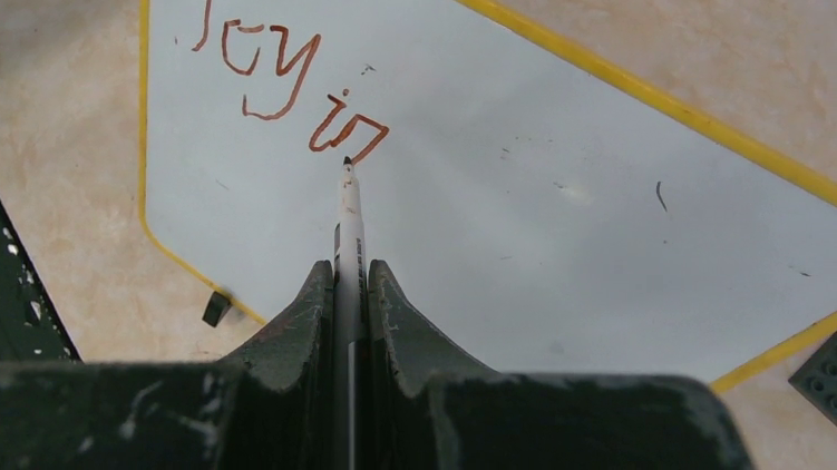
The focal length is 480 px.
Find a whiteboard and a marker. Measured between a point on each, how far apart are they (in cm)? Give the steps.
Whiteboard: at (576, 274), depth: about 22.2 cm
Marker: at (350, 233), depth: about 14.8 cm
Offset in the image plane: about 10.4 cm
Depth offset = 22.2 - 14.8 = 7.4 cm
Distance = sqrt(offset in the image plane^2 + depth offset^2) = sqrt(10.4^2 + 7.4^2) = 12.8 cm
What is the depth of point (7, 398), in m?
0.033
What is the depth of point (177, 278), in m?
0.413
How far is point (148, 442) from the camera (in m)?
0.031
